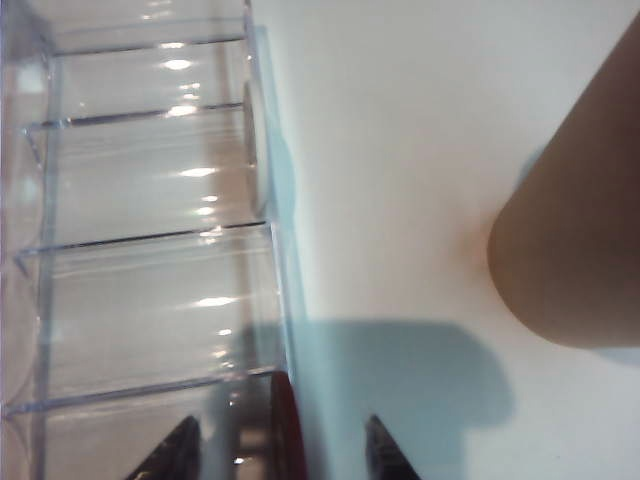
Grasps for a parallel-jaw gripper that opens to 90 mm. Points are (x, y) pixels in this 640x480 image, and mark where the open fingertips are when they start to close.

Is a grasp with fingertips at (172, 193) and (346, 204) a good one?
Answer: Yes

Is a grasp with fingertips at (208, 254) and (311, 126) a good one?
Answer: Yes

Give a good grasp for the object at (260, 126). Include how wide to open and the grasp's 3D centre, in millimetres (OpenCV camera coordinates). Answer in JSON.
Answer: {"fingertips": [[216, 173], [314, 180]], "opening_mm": 29, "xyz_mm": [-18, -18, 136]}

